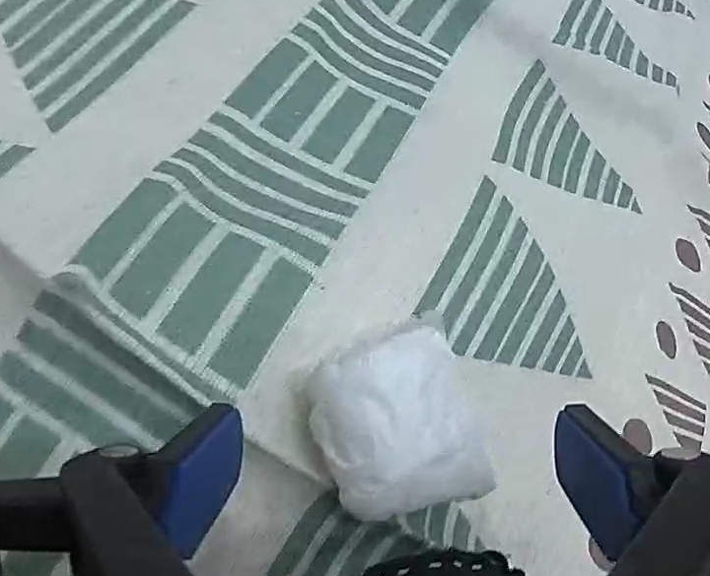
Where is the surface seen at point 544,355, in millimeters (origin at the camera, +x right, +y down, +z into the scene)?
(61, 22, 232)

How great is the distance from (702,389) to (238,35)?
22.7 centimetres

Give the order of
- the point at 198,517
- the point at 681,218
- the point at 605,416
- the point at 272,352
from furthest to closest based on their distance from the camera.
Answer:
the point at 681,218
the point at 605,416
the point at 272,352
the point at 198,517

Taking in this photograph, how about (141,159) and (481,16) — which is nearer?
(141,159)

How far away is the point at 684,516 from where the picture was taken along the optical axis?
0.081 m

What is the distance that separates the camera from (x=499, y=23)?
0.946 ft

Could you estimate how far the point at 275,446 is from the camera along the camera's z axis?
175 mm

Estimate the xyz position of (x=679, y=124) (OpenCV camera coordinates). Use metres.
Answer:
(0.154, -0.077, 0.320)

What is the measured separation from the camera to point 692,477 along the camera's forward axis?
9.2cm

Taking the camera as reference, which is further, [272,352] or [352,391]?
[272,352]

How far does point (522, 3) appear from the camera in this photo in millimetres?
301

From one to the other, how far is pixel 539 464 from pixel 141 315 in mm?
127

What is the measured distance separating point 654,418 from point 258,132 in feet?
0.572

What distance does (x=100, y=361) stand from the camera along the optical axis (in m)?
0.169

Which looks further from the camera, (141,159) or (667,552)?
(141,159)

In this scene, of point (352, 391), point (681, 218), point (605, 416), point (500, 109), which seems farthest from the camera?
point (681, 218)

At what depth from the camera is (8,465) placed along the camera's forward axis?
0.156 meters

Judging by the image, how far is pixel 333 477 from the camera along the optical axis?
16.7 centimetres

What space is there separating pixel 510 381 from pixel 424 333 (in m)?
0.060

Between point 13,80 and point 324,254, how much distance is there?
104 mm

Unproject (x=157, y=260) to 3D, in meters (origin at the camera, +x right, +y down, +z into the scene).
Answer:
(-0.049, -0.006, 0.178)

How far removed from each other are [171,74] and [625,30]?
0.230 meters

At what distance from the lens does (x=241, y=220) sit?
0.196m
